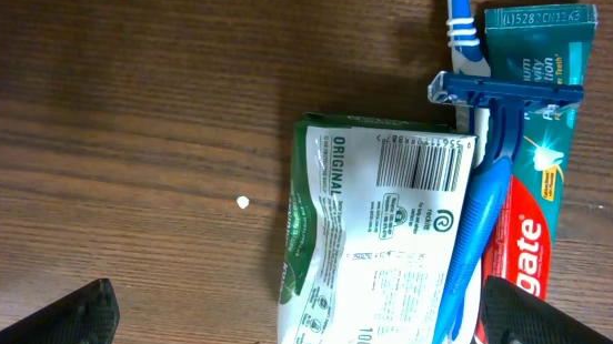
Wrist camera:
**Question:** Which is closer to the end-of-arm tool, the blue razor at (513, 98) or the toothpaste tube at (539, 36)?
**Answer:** The blue razor

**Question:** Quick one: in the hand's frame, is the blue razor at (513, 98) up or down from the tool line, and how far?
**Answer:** 1.8 inches up

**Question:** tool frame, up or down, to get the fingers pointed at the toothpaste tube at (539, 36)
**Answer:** Up

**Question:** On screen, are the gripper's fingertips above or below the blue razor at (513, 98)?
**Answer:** Below

